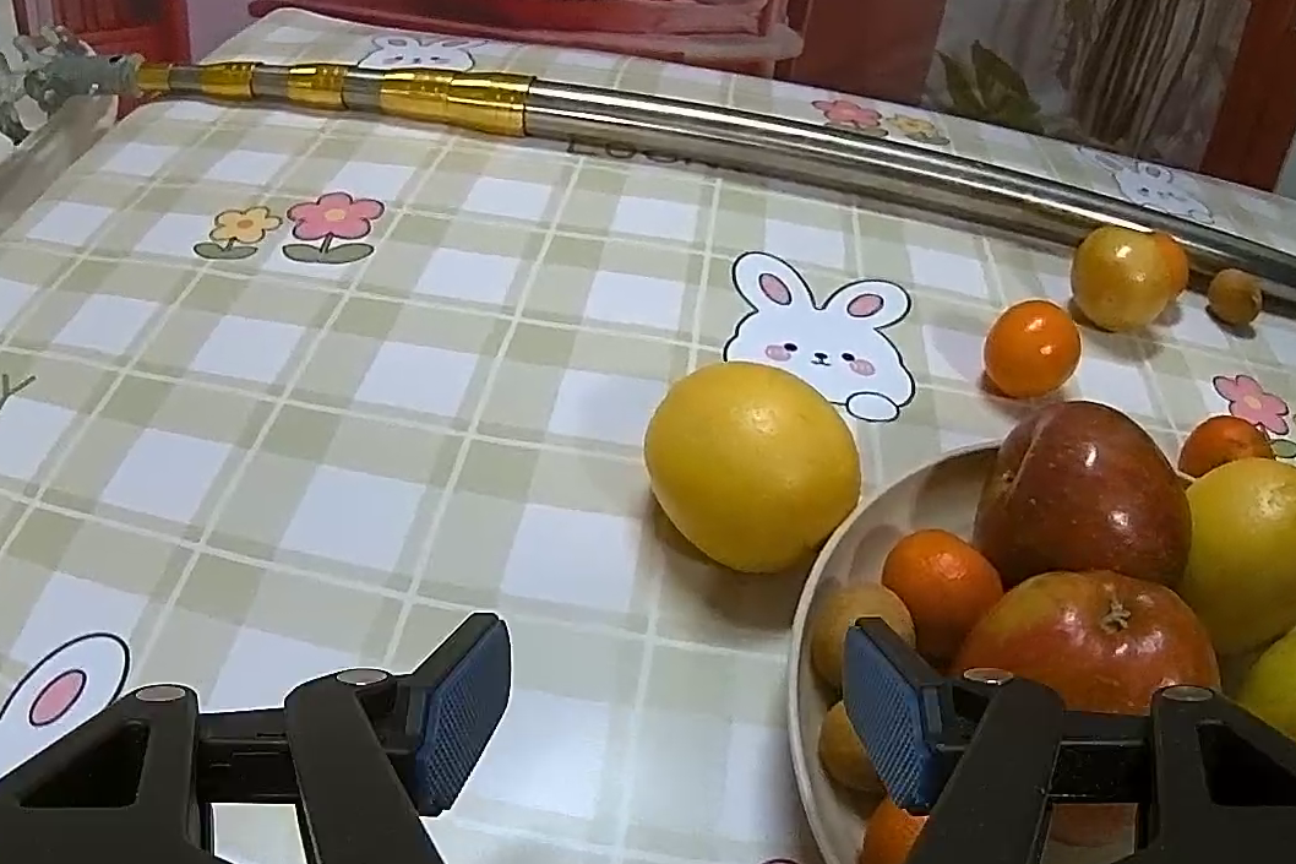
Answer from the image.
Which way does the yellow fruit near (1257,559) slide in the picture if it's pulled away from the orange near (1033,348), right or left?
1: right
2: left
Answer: 1
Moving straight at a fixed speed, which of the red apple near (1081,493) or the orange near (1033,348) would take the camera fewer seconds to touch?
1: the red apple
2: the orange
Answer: 1
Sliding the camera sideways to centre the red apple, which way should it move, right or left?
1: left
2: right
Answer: 2
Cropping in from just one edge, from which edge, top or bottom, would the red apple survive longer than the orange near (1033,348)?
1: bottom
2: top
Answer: 2
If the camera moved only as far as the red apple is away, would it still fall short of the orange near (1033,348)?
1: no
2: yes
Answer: 2
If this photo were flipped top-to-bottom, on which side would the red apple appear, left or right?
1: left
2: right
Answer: 2
